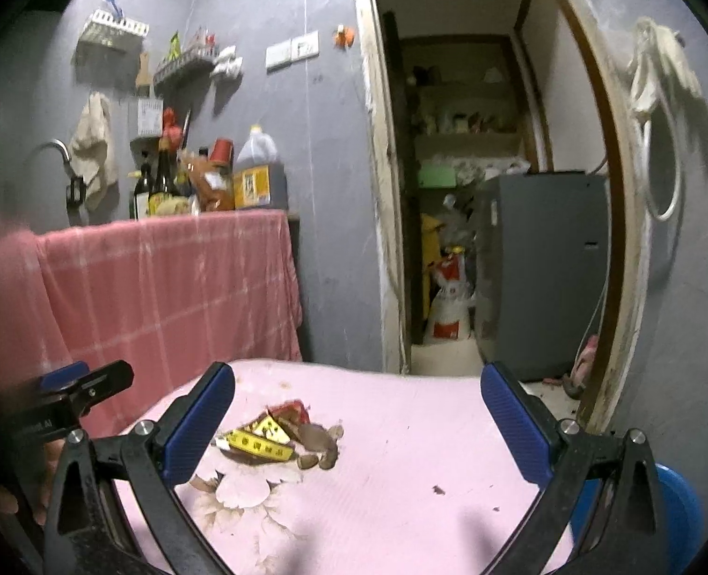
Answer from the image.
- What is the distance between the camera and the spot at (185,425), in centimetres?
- That's 6.8 cm.
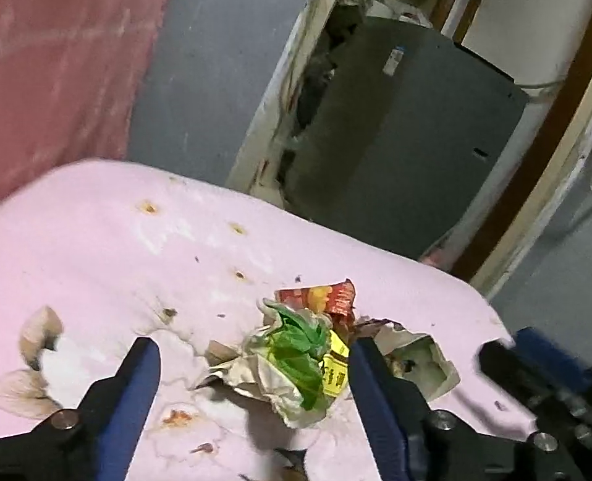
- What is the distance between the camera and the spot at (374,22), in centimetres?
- That's 117.8 cm.
